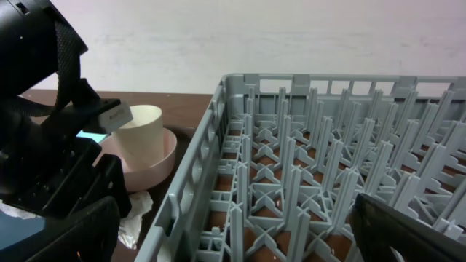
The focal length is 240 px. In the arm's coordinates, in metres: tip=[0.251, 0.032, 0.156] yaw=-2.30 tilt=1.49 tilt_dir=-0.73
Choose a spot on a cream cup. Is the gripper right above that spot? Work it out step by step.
Cream cup: pixel (140, 131)
Going straight down, the gripper lands: below the picture
Offset right in the picture ≈ -0.123 m
Offset up in the picture ≈ 0.199 m
Picture right, in the arm's axes = (cos(yaw), sin(yaw)) = (cos(-2.30), sin(-2.30)) = (-0.666, -0.746)
Picture up, in the arm's axes = (-sin(yaw), cos(yaw)) = (0.746, -0.666)
Move = offset right × picture right + offset up × picture up = -0.123 × (-0.666, -0.746) + 0.199 × (0.746, -0.666) = (0.230, -0.041) m
Target = tip + move = (0.251, 0.032) + (0.230, -0.041) = (0.481, -0.009) m
Distance to move = √(0.230² + (-0.041)²) = 0.234 m
Lined up (within 0.02 m)? 0.234 ≥ 0.02, so no
